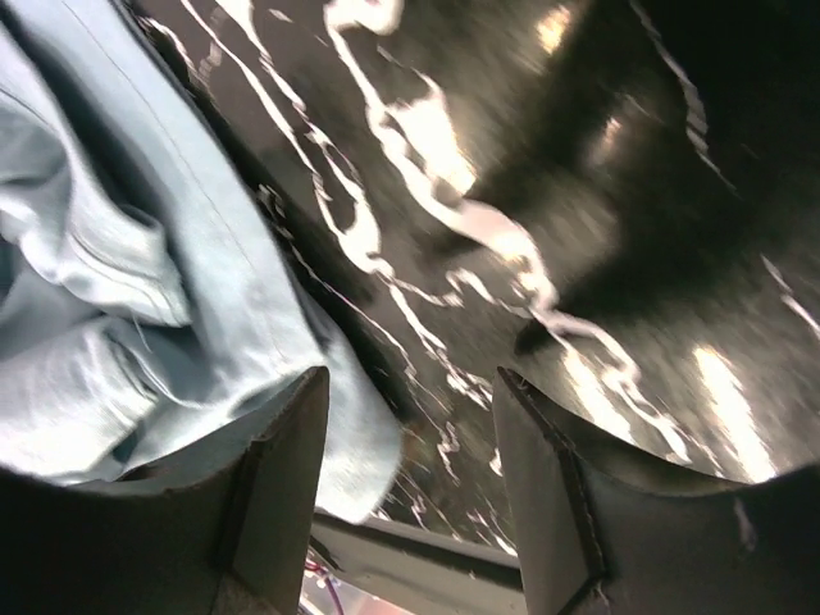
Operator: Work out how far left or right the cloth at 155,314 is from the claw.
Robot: Left: 0.100m.
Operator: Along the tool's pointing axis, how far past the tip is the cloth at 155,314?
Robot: 0.044m.
